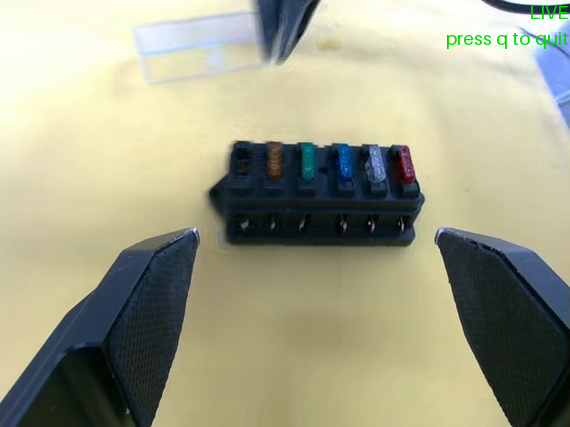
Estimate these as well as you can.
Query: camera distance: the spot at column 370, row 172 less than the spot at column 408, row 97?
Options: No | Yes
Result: Yes
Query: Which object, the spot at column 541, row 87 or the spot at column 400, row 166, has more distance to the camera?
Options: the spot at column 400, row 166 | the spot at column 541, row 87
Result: the spot at column 541, row 87
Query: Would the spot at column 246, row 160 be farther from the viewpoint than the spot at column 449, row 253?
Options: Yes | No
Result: Yes
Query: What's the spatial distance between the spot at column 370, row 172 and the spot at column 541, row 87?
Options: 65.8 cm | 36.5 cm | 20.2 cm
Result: 20.2 cm
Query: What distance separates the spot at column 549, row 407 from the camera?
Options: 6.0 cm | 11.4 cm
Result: 6.0 cm
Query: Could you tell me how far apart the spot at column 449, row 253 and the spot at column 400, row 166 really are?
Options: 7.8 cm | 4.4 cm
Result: 7.8 cm
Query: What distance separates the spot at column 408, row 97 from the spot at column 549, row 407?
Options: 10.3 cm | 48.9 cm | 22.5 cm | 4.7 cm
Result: 22.5 cm
